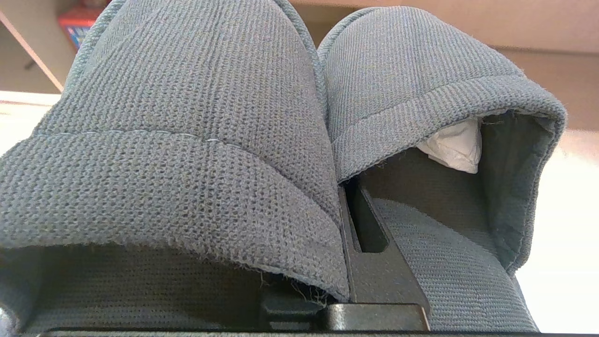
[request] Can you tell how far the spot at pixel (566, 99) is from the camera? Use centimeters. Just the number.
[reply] 98.4
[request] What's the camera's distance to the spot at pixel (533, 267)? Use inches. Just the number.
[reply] 27.7
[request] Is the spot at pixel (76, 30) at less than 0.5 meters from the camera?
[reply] no
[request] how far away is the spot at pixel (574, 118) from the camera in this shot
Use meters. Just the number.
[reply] 0.944
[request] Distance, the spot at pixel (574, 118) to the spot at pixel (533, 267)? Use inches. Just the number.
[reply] 22.1
